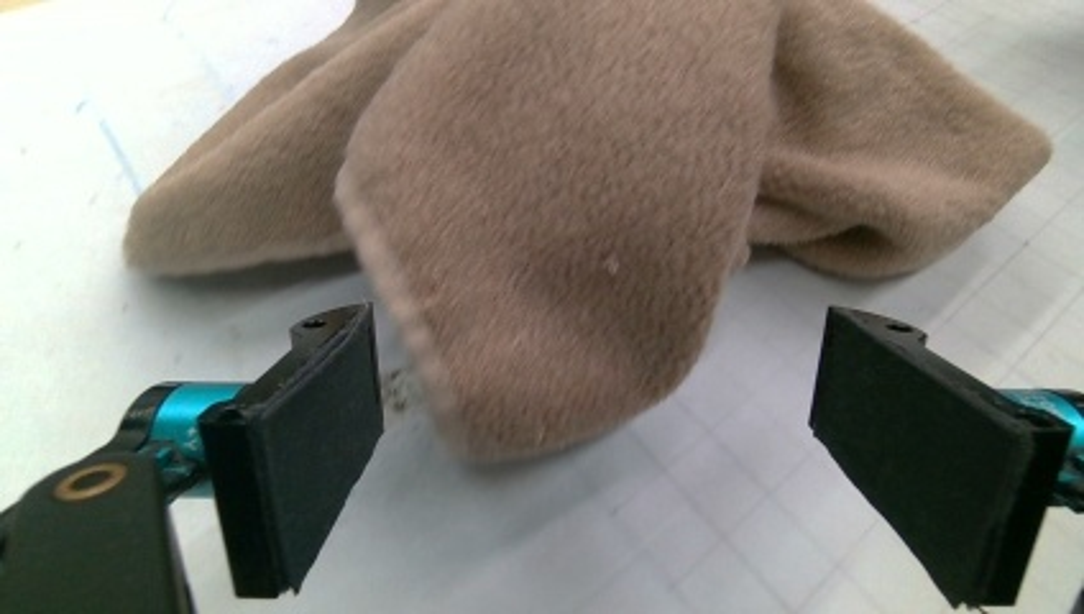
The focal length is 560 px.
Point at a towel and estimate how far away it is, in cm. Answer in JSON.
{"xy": [550, 152], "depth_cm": 13.0}
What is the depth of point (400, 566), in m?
0.148
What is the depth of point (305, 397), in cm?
7.4
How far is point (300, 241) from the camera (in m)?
0.173
